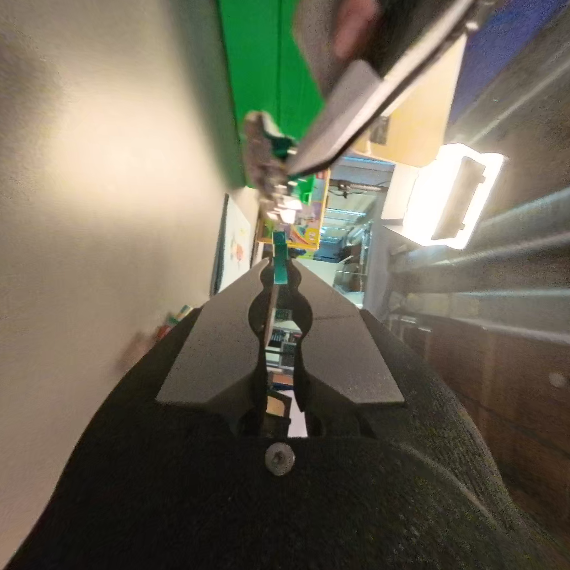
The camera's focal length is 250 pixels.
Estimate the real-world distance between the plate @ (258, 151) and the colourful box @ (306, 223). In mm, please. Return JSON.
=> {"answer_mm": 459}
how far between the spot at (286, 39) and the bright lamp @ (453, 194)
In mm, please. Return JSON.
=> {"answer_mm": 494}
What's the camera depth reading for the spot at (286, 39), in mm? Return JSON.
=> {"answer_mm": 210}
